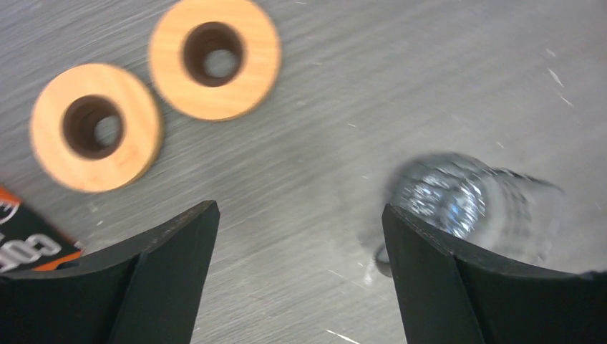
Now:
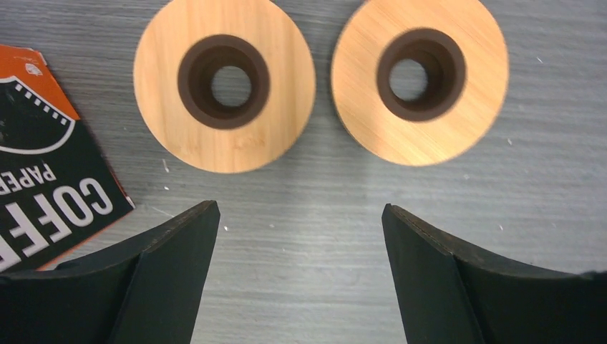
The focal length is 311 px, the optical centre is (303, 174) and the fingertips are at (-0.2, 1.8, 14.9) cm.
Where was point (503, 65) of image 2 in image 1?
[263, 18]
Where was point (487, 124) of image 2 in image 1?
[274, 58]
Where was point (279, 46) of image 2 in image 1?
[118, 89]
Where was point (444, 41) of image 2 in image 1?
[215, 26]
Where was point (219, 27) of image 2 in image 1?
[76, 94]
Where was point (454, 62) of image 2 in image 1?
[231, 34]
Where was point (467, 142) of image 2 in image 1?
[269, 77]
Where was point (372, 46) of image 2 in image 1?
[172, 54]
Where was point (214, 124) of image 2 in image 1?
[99, 156]
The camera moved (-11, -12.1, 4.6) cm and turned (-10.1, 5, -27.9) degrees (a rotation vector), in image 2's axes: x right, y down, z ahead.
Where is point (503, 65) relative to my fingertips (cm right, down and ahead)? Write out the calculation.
Match in image 1: (263, 18)
Lens distortion: small
With the camera's turn undone = (263, 18) rotated by (10.1, -5, 27.9) degrees = (332, -65)
Shift in x = 332 - 503 = -171 px
Pixels from centre = 332 - 303 = 29 px
Depth = (focal length × move right - pixels from centre × move ahead) / shift = (311 × (-11) - 29 × 4.6) / (-171) = (-3421 - 133.4) / (-171) = -3554.4 / (-171) = 20.8 cm
Right of the camera ≈ 13.6 cm
Down from the camera ≈ -7.4 cm
Offset = (right, down, depth) - fingertips = (13.6, -7.4, 20.8) - (-0.2, 1.8, 14.9) = (13.8, -9.2, 5.9) cm
If I closed now, would that point be between the fingertips? no
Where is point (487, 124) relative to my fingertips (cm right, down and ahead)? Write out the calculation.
Match in image 1: (274, 58)
Lens distortion: small
With the camera's turn undone = (274, 58) rotated by (10.1, -5, 27.9) degrees = (321, -15)
Shift in x = 321 - 487 = -166 px
Pixels from centre = 321 - 303 = 18 px
Depth = (focal length × move right - pixels from centre × move ahead) / shift = (311 × (-11) - 18 × 4.6) / (-166) = (-3421 - 82.8) / (-166) = -3503.8 / (-166) = 21.1 cm
Right of the camera = (x - centre x) × depth / focal length = (487 - 303) × 21.1 / 311 = 12.5 cm
Down from the camera = (y - centre y) × depth / focal length = (124 - 174) × 21.1 / 311 = -3.4 cm
Offset = (right, down, depth) - fingertips = (12.5, -3.4, 21.1) - (-0.2, 1.8, 14.9) = (12.7, -5.2, 6.2) cm
If I closed now, would that point be between the fingertips? no
